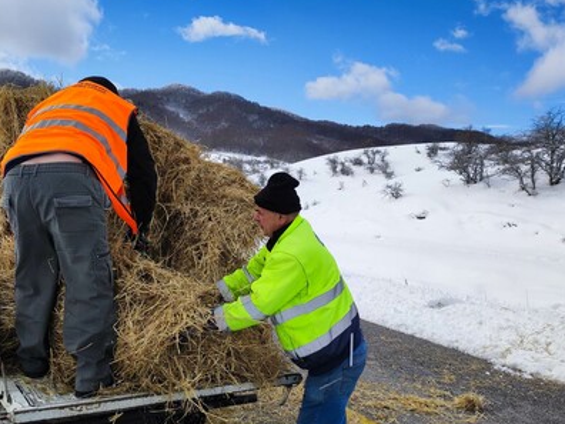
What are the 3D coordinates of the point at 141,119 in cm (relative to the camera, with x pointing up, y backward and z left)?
(76, -470, 115)

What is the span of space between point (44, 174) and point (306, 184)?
35184 millimetres

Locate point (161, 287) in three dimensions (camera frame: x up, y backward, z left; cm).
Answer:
(-44, -332, 70)

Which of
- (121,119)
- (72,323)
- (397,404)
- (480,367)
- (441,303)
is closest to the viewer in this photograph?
(72,323)

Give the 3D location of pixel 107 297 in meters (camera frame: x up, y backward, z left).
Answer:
(-0.46, -3.10, 0.95)

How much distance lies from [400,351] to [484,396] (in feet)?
5.08

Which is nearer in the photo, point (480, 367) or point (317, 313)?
point (317, 313)

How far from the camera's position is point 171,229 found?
417cm

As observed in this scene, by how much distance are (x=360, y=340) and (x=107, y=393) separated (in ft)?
4.60

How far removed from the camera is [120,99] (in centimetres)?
369

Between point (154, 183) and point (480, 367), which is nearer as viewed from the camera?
point (154, 183)

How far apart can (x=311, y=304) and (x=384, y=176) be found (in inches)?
1322

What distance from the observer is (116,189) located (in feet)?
11.0

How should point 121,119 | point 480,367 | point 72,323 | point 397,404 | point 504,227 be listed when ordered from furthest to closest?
point 504,227, point 480,367, point 397,404, point 121,119, point 72,323

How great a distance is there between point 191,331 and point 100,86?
173 cm

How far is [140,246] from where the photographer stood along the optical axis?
374 centimetres

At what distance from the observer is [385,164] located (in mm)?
37752

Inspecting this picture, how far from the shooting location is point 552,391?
600cm

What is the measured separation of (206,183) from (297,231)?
147 cm

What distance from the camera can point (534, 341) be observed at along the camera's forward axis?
7519mm

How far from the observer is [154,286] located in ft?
10.8

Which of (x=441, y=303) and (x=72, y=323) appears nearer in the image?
(x=72, y=323)

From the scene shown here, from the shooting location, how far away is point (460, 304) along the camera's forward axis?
9604mm
